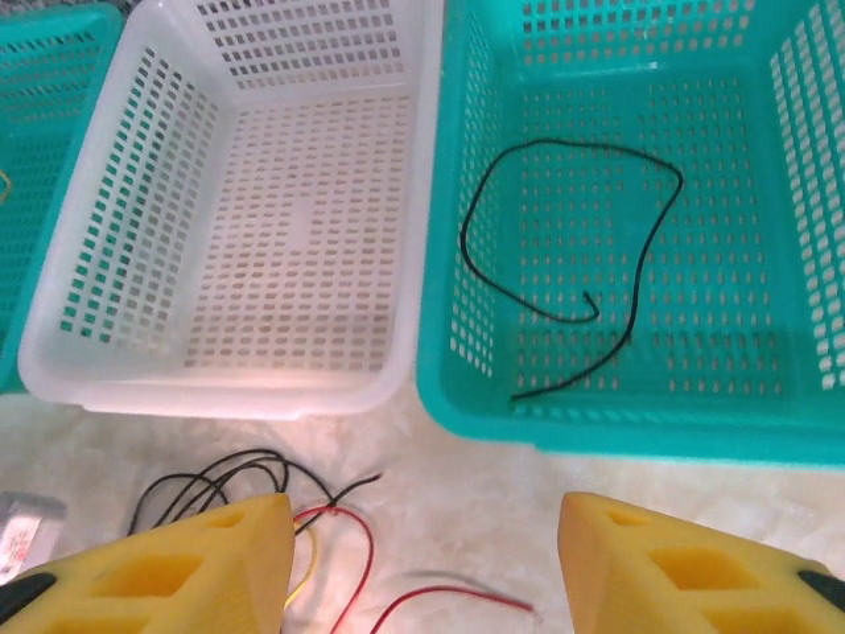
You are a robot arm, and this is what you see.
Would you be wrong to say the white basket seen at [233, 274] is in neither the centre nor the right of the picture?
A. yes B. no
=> B
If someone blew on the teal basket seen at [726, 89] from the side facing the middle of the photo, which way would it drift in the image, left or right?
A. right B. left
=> A
